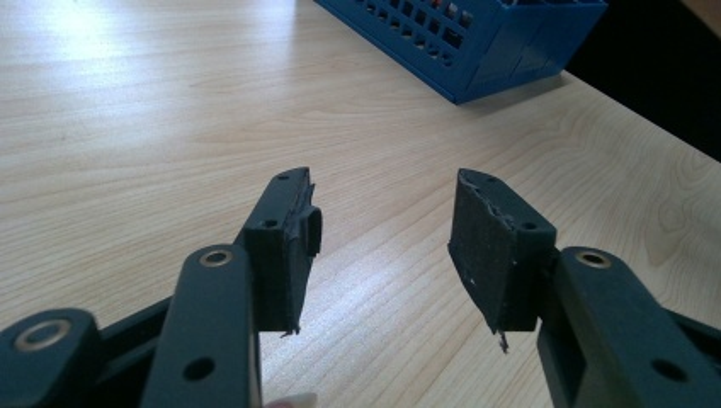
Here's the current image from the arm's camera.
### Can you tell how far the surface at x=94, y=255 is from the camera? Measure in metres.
Approx. 0.154 metres

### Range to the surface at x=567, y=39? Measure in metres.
Approx. 0.417 metres

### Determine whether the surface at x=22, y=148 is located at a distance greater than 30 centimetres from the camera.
No

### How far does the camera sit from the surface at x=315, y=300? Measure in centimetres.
Approx. 16.8 centimetres

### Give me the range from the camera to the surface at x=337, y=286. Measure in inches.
Approx. 6.9 inches

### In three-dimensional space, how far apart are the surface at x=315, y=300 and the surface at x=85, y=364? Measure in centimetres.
Approx. 11.7 centimetres

